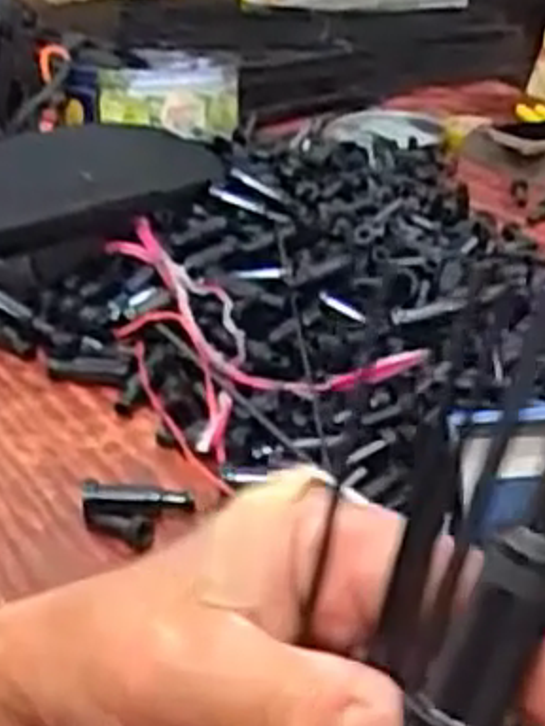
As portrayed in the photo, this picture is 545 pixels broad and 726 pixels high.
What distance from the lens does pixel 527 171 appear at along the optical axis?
4.448ft

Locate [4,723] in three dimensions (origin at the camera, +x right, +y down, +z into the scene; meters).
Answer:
(-0.064, 0.086, 0.285)

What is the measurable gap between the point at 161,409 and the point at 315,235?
23.0 cm

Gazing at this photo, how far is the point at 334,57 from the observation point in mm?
1729

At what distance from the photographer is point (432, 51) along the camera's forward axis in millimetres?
1917

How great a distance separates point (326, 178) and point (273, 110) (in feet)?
1.654

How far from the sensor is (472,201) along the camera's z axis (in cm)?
122.3

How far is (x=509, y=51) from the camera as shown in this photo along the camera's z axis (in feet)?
6.299

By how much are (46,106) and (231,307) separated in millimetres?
554

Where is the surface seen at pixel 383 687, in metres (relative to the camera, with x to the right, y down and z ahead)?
(0.021, 0.063, 0.226)

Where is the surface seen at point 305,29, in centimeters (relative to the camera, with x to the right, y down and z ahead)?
(5.2, -47.1, 176.8)

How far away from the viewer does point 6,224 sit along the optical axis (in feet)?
3.405

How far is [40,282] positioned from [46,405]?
15.0 centimetres

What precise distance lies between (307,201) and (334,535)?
79.4 centimetres

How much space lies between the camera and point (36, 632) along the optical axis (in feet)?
0.913

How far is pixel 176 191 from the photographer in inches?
40.62

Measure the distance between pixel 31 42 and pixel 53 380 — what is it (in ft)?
2.260

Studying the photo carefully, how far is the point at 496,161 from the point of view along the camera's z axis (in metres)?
1.361
